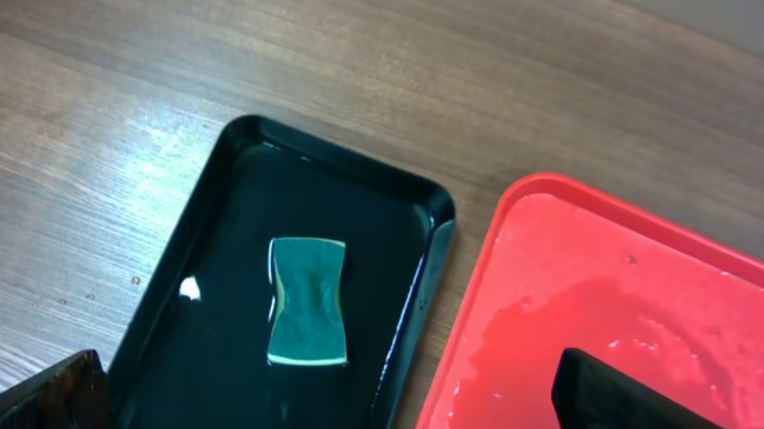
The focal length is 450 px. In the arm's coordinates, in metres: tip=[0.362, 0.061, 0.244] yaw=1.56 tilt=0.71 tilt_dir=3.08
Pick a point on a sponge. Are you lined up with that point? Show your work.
Sponge: at (308, 341)
Where the gripper would land, going straight down: (313, 346)
Gap right in the picture ≈ -0.004 m
Gap up in the picture ≈ 0.004 m
Picture right, in the arm's axes = (cos(yaw), sin(yaw)) = (cos(1.56), sin(1.56)) = (0.011, 1.000)
Picture up, in the arm's axes = (-sin(yaw), cos(yaw)) = (-1.000, 0.011)
Move = gap right × picture right + gap up × picture up = -0.004 × (0.011, 1.000) + 0.004 × (-1.000, 0.011) = (-0.004, -0.004) m
Goal = tip + move = (0.362, 0.061) + (-0.004, -0.004) = (0.358, 0.057) m
Distance to move = √((-0.004)² + (-0.004)²) = 0.006 m
Lined up (within 0.02 m)? 0.006 < 0.02, so yes
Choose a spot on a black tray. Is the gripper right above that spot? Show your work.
Black tray: at (213, 406)
Where the gripper would land, going straight down: (313, 346)
Gap right in the picture ≈ -0.072 m
Gap up in the picture ≈ -0.044 m
Picture right, in the arm's axes = (cos(yaw), sin(yaw)) = (cos(1.56), sin(1.56)) = (0.011, 1.000)
Picture up, in the arm's axes = (-sin(yaw), cos(yaw)) = (-1.000, 0.011)
Move = gap right × picture right + gap up × picture up = -0.072 × (0.011, 1.000) + (-0.044) × (-1.000, 0.011) = (0.043, -0.072) m
Goal = tip + move = (0.362, 0.061) + (0.043, -0.072) = (0.405, -0.011) m
Distance to move = √(0.043² + (-0.072)²) = 0.084 m
Lined up (within 0.02 m)? 0.084 ≥ 0.02, so no
